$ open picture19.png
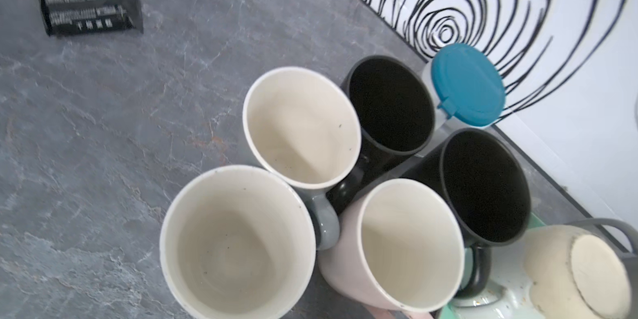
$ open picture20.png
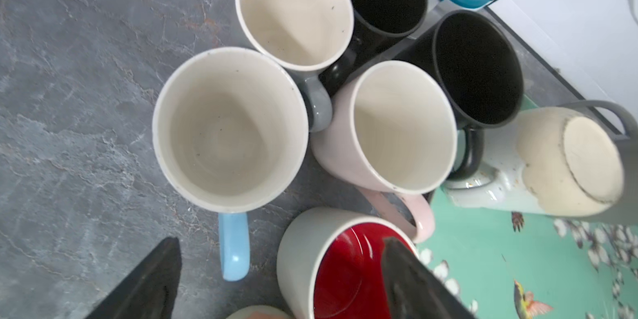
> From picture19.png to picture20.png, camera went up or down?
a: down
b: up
a
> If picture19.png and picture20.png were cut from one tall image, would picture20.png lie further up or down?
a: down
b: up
a
